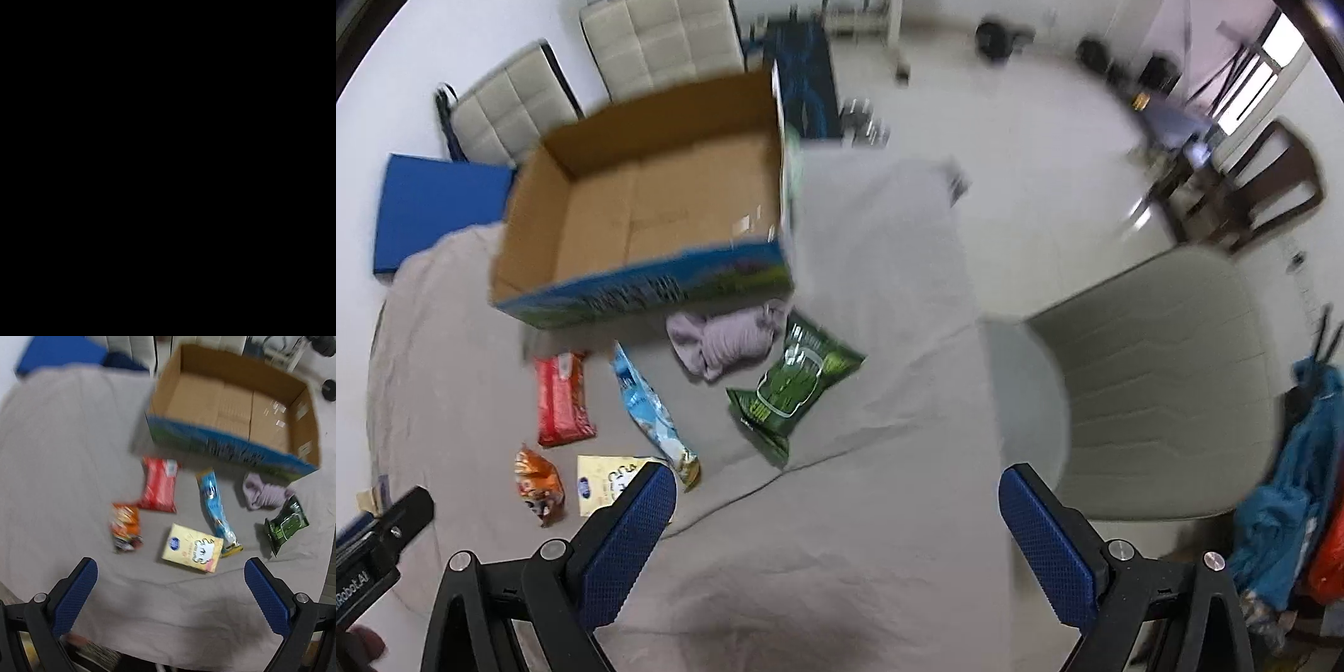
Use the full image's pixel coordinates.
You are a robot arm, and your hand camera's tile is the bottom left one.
- Does the yellow tissue pack seen at column 192, row 549 measure wider than 4.3 inches across? Yes or no?
- No.
- From the orange snack bag seen at column 125, row 526, how far is the light blue packet seen at column 217, row 507? Answer in inches.
- Close to 6.0 inches.
- Estimate the camera's range to the red packet seen at column 159, row 485. Answer in inches.
- Roughly 11.9 inches from the viewpoint.
